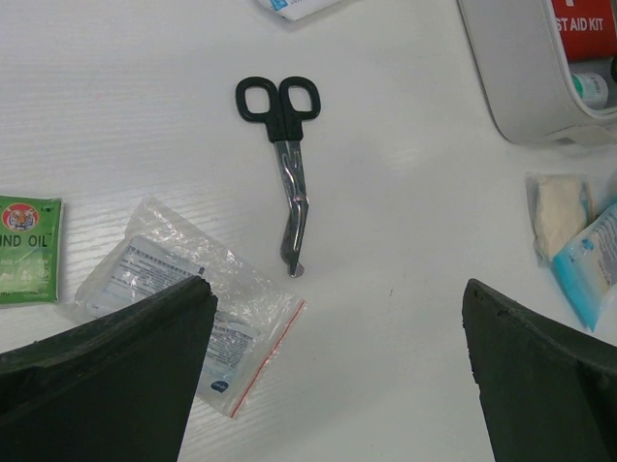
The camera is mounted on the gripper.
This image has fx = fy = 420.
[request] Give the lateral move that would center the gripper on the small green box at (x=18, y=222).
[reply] 16.8 centimeters to the left
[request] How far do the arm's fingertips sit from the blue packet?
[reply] 37.9 centimeters
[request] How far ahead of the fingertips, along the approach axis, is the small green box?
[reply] 5.9 centimeters
